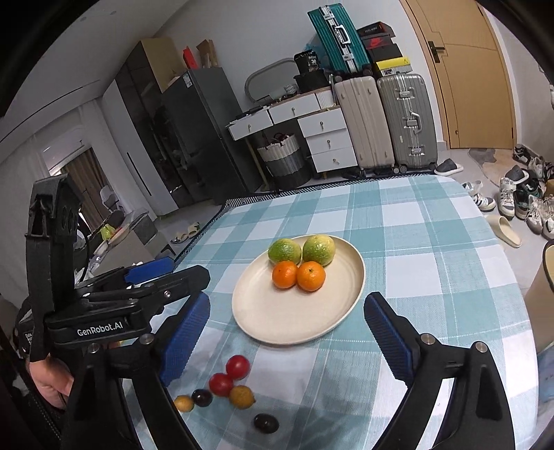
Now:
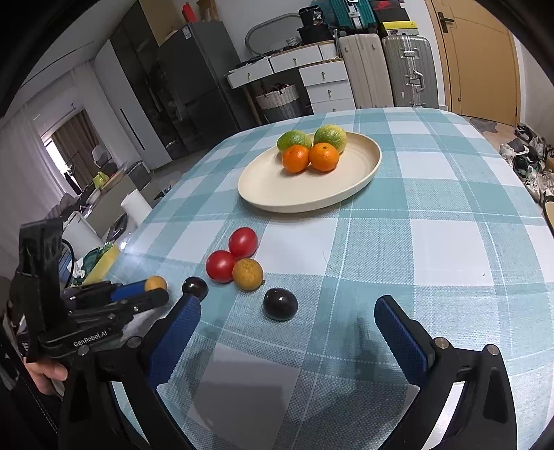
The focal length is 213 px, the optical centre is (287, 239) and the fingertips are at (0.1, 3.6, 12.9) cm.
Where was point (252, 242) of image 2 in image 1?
[245, 368]
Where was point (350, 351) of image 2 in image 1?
out of view
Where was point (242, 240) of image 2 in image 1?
[237, 366]
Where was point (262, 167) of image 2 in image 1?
[255, 277]
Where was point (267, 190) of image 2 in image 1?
[257, 312]
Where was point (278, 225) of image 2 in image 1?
[267, 351]
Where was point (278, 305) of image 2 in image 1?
[263, 426]
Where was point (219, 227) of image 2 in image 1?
[218, 338]
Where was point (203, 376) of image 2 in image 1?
out of view
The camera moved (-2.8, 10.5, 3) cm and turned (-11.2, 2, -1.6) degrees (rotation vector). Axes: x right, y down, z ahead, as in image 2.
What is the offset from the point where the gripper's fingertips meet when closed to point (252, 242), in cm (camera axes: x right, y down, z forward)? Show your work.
Match in image 1: (245, 368)
Lens distortion: too large to triangulate
Depth ≈ 20.3 cm
Right of the camera = (x - centre x) × depth / focal length = (252 - 287) × 20.3 / 213 = -3.3 cm
Down from the camera = (y - centre y) × depth / focal length = (242 - 239) × 20.3 / 213 = 0.3 cm
From the fingertips = (right, down, depth) - fingertips = (-3.3, 0.3, 20.3) - (0.1, 3.6, 12.9) = (-3.4, -3.3, 7.4) cm
Is that point where the fingertips would close? no
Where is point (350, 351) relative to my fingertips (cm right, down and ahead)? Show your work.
Match in image 1: out of view, so can't triangulate
Depth ≈ 12.7 cm
Right of the camera ≈ 4.3 cm
Down from the camera ≈ 7.7 cm
From the fingertips = (right, down, depth) - fingertips = (4.3, 7.7, 12.7) - (0.1, 3.6, 12.9) = (4.2, 4.1, -0.2) cm
Is that point where the fingertips would close? no
